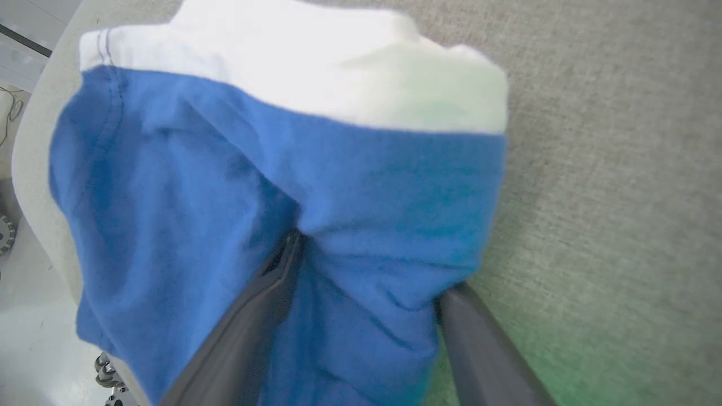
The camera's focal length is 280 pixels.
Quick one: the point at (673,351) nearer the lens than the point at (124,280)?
yes
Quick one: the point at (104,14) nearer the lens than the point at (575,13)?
no
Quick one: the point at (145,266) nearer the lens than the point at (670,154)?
no
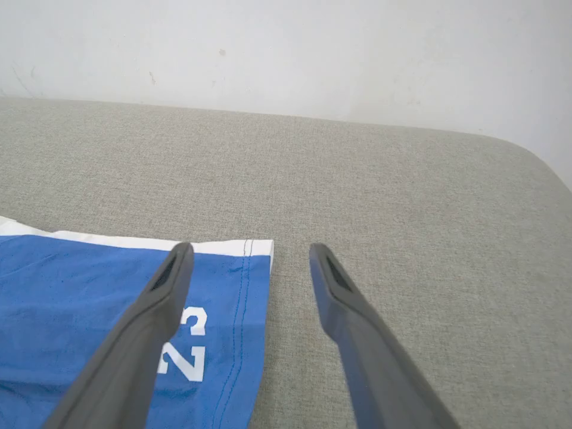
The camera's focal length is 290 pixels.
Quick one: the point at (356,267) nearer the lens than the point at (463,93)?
yes
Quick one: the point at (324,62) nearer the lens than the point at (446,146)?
no
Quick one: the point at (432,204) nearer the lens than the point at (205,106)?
yes
